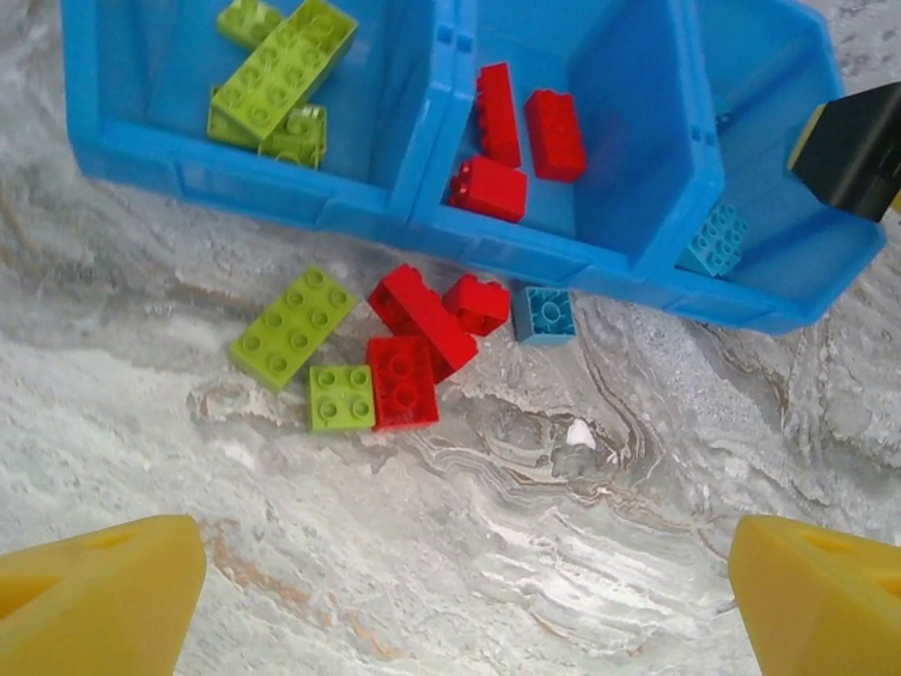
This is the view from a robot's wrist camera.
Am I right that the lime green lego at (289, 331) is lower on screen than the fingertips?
No
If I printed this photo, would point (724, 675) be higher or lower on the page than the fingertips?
Lower
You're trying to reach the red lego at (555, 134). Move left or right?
Right
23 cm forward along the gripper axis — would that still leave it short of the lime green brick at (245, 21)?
Yes
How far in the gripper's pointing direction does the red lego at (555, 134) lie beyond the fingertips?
35.1 cm
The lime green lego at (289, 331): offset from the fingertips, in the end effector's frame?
Left: 8.8 cm; down: 4.5 cm; forward: 18.3 cm
